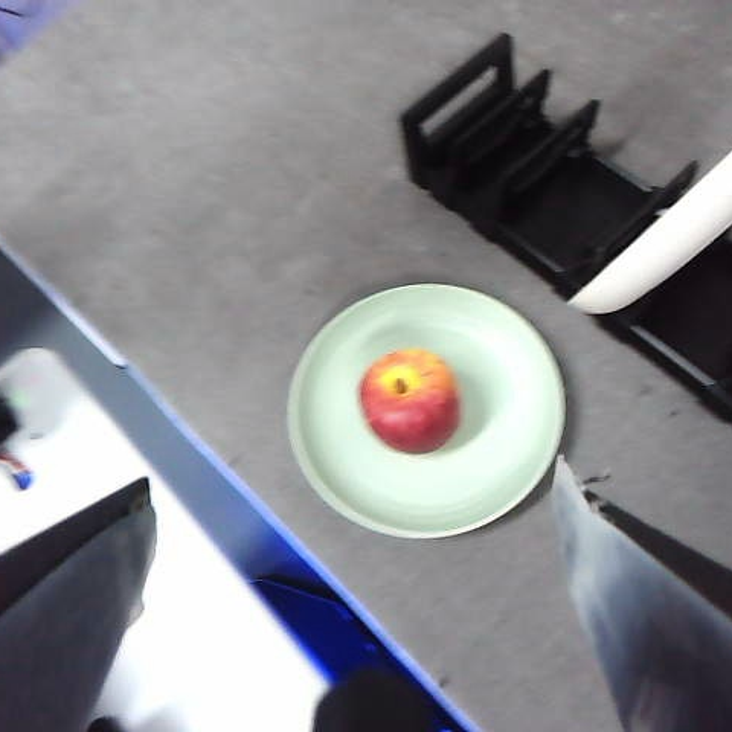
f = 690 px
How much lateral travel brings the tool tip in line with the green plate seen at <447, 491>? right by 6.4 cm
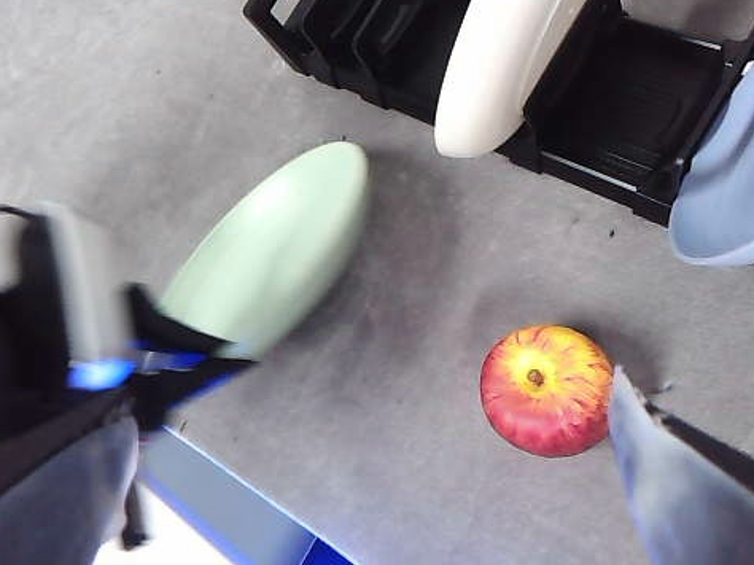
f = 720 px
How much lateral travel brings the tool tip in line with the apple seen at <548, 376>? right by 9.0 cm
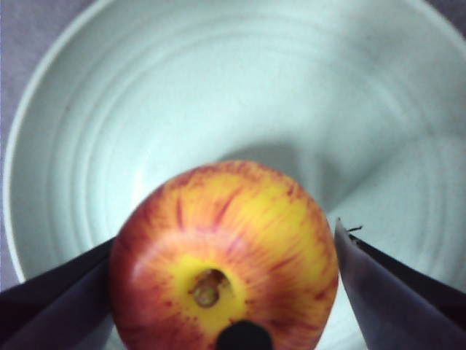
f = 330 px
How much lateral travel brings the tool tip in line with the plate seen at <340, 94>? right by 4.3 cm
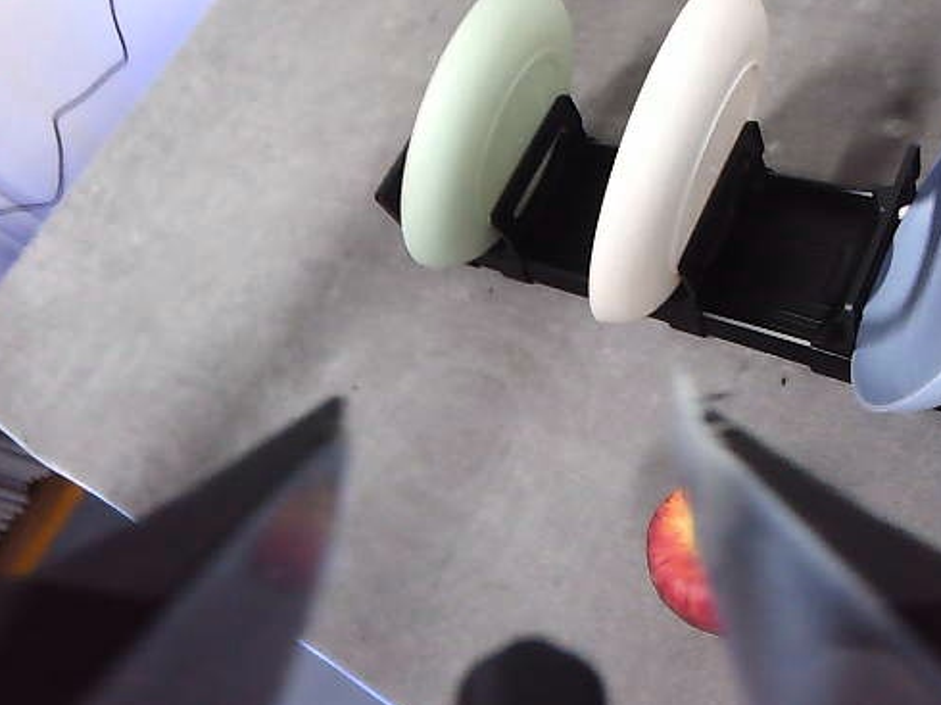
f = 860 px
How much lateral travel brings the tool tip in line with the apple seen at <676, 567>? right by 7.5 cm
